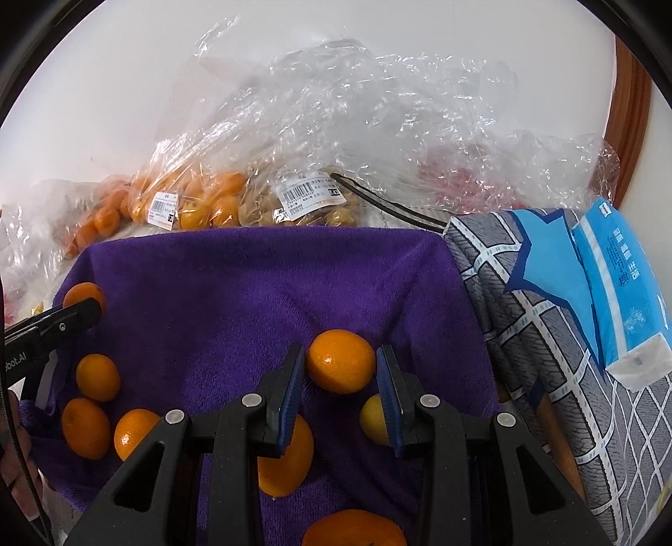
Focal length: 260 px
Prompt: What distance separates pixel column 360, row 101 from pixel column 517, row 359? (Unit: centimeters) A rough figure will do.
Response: Roughly 26 centimeters.

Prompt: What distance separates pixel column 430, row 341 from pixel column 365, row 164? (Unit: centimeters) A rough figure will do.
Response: Roughly 16 centimeters.

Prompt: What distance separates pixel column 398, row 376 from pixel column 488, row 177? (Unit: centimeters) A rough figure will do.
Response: Roughly 23 centimeters.

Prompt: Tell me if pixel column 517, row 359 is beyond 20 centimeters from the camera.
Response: No.

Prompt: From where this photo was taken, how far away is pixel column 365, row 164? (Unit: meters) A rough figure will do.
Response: Its depth is about 0.21 meters.

